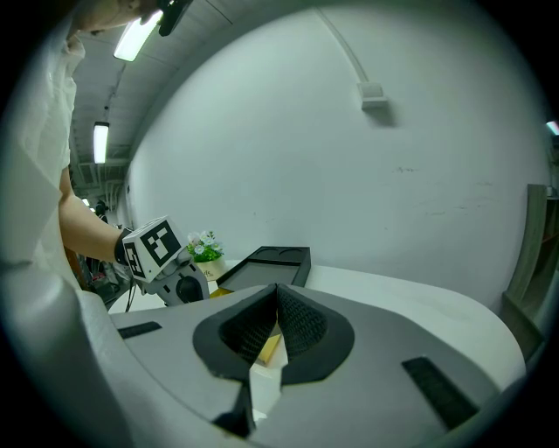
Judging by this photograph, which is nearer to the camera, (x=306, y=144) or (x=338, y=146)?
(x=338, y=146)

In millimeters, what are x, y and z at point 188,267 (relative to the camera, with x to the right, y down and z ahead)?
(-173, 88, 217)

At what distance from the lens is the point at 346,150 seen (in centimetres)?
37.8

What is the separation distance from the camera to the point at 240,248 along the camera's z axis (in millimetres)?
644

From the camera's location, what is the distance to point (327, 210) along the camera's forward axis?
442mm

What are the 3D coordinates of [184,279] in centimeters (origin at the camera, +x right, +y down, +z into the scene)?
(-17.6, 11.0, 20.6)

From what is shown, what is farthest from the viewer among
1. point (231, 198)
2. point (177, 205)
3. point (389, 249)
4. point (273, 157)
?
point (177, 205)

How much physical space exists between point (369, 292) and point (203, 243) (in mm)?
547

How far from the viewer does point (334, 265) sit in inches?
18.33

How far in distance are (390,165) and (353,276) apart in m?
0.37

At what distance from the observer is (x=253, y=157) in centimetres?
52.0

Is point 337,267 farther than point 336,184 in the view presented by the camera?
Yes

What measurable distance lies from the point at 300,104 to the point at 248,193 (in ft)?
1.37

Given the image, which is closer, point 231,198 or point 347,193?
point 347,193

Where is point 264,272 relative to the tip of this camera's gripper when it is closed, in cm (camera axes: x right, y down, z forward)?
(-3.4, 9.4, 25.5)

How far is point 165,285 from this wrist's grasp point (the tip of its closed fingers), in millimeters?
199

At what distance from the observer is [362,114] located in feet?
1.07

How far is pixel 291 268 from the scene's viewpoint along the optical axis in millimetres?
367

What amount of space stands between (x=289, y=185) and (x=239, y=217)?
0.28 m

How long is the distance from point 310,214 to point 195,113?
948mm

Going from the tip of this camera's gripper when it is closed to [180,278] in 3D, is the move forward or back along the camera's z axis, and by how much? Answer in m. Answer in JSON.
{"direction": "forward", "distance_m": 0.090}

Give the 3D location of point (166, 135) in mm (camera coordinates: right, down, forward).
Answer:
(-967, -741, 811)

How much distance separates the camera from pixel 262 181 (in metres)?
0.53

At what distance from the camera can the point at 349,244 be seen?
43.0cm

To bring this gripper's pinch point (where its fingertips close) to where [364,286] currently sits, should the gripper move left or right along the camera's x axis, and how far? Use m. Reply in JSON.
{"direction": "right", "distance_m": 0.252}

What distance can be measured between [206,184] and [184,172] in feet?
0.88

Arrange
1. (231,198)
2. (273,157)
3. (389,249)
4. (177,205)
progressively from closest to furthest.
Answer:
(389,249) → (273,157) → (231,198) → (177,205)
